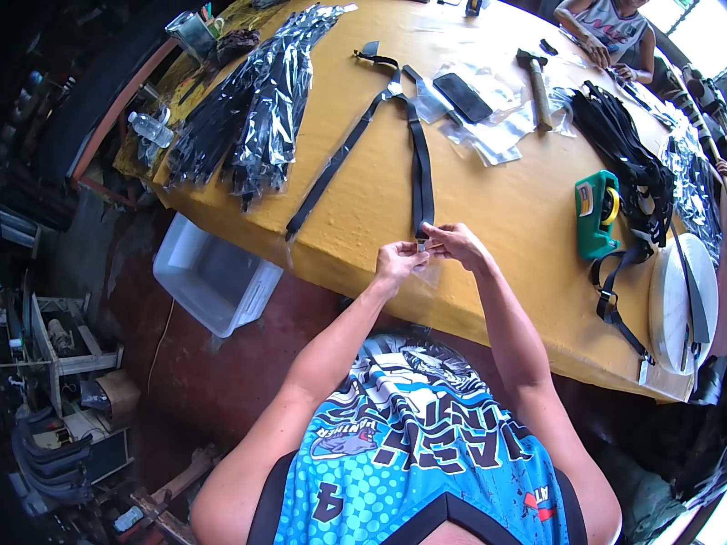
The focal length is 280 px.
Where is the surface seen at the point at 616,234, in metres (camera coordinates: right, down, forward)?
(0.643, -0.105, 0.496)

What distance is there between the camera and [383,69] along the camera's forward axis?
60.4 cm

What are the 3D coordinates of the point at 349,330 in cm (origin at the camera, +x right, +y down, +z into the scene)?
(-2.2, 8.7, 41.2)

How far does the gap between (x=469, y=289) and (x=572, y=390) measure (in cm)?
150.6

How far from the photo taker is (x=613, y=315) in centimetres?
47.5

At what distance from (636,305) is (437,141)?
0.671 m

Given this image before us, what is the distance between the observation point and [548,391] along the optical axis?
0.287m

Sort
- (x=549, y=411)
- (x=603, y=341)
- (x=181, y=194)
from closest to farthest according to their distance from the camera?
(x=549, y=411), (x=603, y=341), (x=181, y=194)

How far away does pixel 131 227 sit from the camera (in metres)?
1.303

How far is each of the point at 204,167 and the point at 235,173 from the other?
0.126 metres

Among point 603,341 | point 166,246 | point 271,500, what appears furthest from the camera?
point 166,246

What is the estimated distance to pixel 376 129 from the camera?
59.2 centimetres

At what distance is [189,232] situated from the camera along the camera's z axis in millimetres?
1148

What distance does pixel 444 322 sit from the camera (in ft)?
1.938

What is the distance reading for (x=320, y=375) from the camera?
1.217 feet

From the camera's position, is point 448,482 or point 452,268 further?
point 452,268

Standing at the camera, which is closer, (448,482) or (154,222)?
(448,482)

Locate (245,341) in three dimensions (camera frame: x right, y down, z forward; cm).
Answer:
(-61.9, 35.1, 133.7)

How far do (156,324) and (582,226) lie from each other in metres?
1.950

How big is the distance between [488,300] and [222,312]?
1158 millimetres

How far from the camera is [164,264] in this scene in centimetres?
106.0

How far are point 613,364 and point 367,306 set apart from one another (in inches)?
26.08

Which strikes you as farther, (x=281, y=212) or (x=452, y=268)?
(x=281, y=212)
